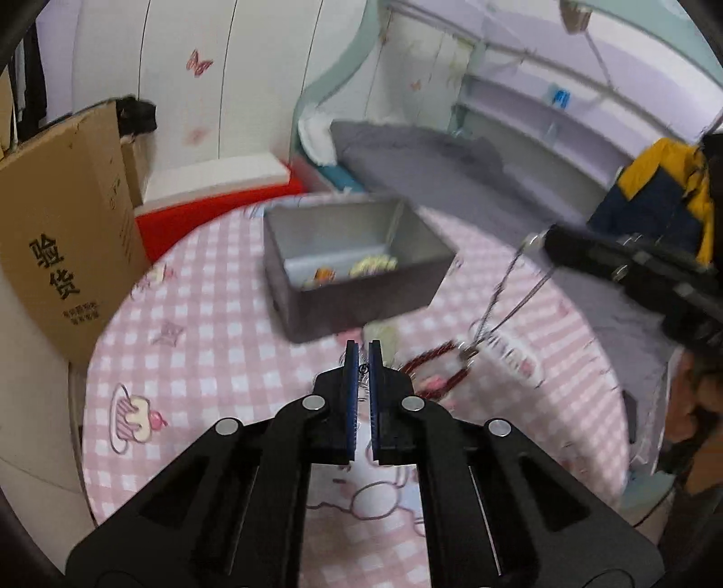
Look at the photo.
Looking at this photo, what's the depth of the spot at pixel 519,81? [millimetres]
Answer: 1202
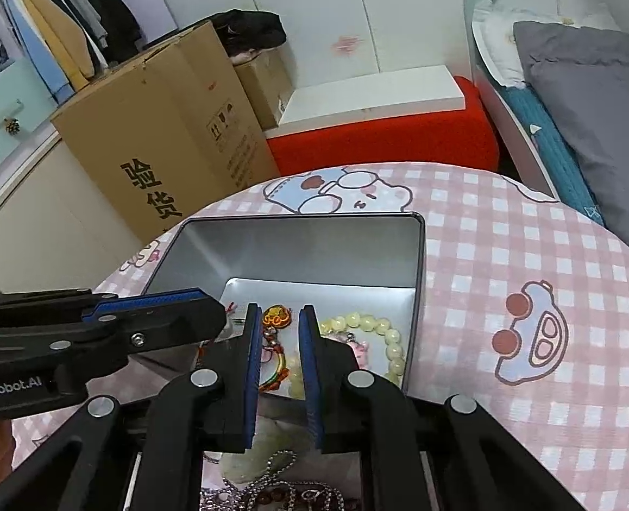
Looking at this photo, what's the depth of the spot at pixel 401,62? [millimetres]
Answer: 1113
